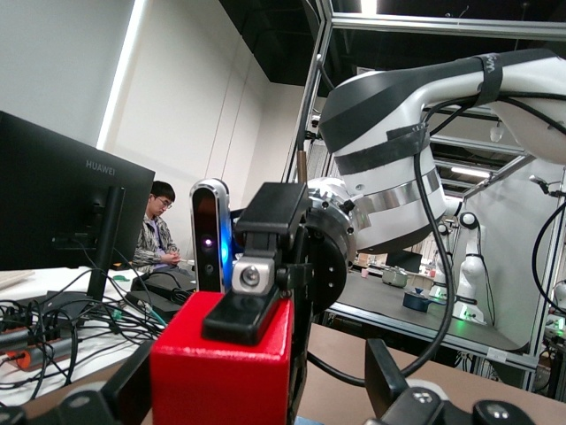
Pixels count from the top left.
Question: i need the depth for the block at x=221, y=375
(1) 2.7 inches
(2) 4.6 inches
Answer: (2) 4.6 inches

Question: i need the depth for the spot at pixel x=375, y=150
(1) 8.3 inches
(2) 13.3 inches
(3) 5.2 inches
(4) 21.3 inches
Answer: (2) 13.3 inches

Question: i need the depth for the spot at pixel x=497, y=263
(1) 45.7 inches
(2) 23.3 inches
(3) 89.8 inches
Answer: (3) 89.8 inches

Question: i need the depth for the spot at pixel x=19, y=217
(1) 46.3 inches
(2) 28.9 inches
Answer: (2) 28.9 inches

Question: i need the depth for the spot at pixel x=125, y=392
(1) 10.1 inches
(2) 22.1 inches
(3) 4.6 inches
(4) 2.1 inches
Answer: (3) 4.6 inches

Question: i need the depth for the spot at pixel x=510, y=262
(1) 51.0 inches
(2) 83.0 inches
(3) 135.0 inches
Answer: (2) 83.0 inches

